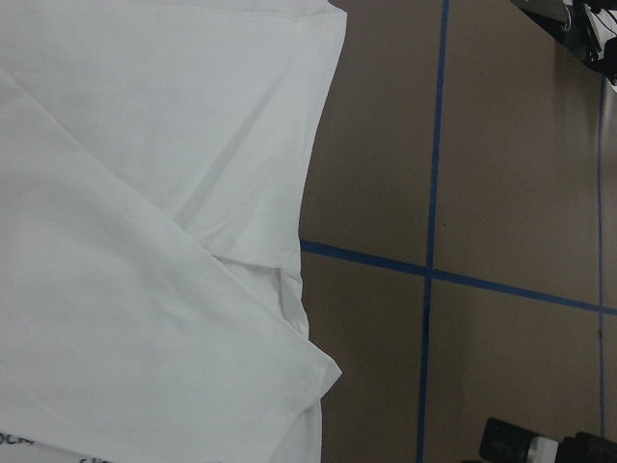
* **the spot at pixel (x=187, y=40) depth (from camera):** 34.2 cm
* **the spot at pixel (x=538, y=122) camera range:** 64.0 cm
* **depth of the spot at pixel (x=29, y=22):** 28.2 cm
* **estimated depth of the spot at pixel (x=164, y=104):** 32.7 cm
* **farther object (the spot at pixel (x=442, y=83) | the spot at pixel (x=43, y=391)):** The spot at pixel (x=442, y=83)
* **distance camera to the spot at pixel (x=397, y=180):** 46.3 cm
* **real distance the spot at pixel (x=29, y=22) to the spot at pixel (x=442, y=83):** 41.3 cm
